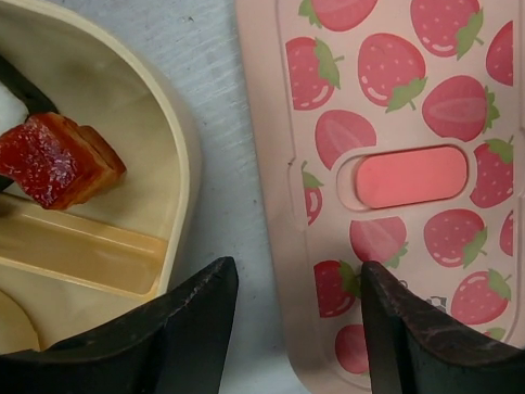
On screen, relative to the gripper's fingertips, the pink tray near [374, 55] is higher.
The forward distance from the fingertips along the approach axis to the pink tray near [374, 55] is 4.4 centimeters.
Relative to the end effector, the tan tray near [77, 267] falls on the left.
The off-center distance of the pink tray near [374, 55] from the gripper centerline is 2.5 centimeters to the right.
